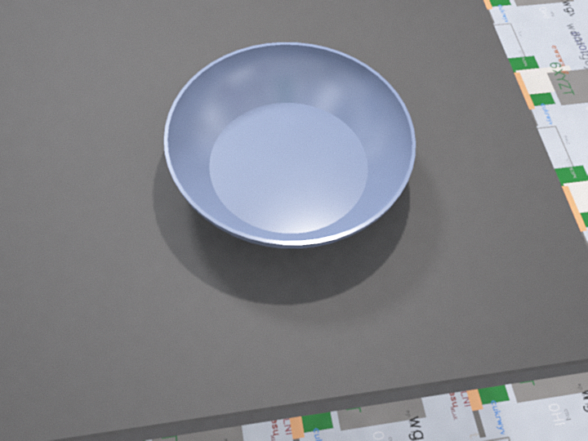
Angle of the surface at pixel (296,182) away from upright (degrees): 90
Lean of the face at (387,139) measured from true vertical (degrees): 41
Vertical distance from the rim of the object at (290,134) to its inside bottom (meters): 0.04
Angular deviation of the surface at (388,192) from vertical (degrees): 36
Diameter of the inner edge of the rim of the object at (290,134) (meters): 0.18
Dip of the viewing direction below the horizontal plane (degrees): 60
